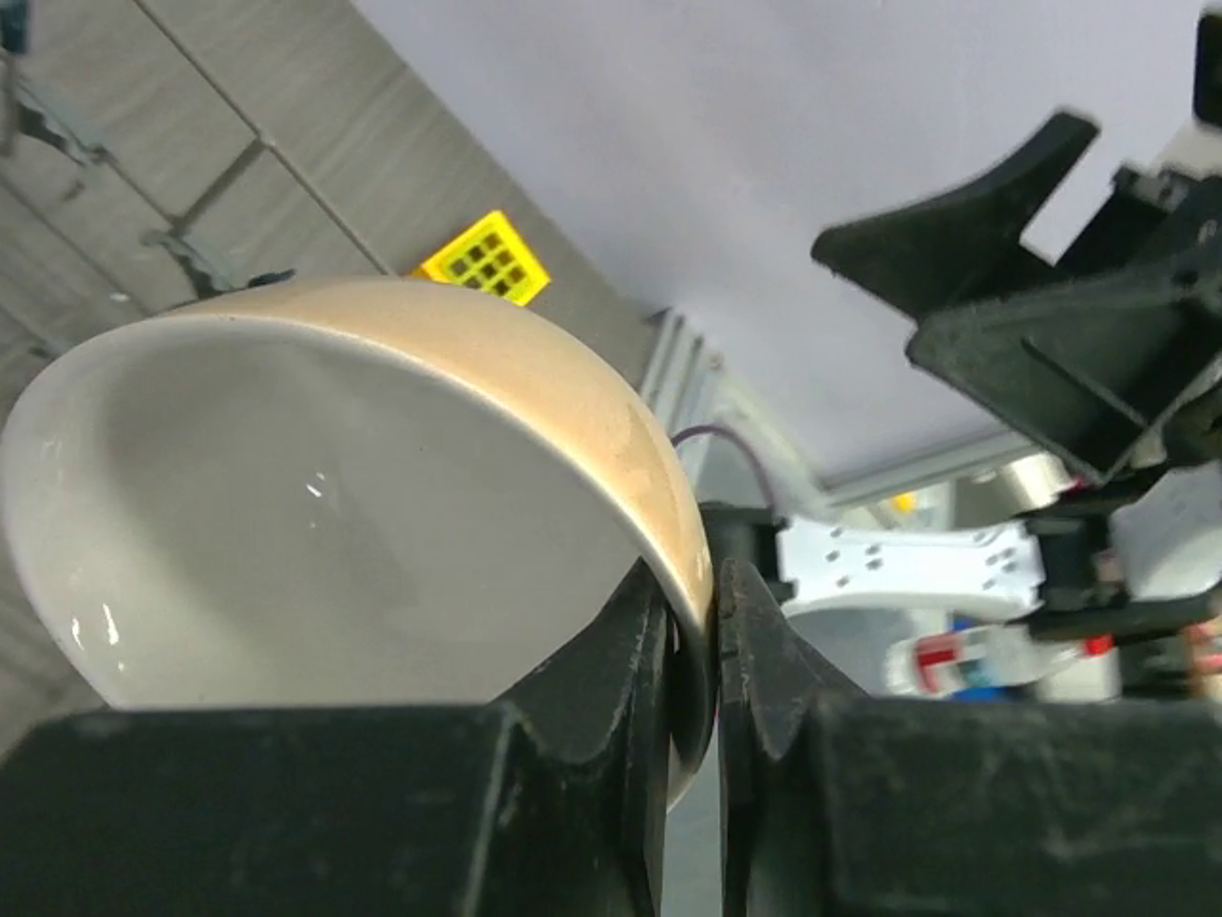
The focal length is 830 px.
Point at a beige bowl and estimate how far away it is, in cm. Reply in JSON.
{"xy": [346, 486], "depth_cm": 17.6}
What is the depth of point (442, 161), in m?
0.616
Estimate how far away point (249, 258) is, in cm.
47.2
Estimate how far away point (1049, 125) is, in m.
0.327
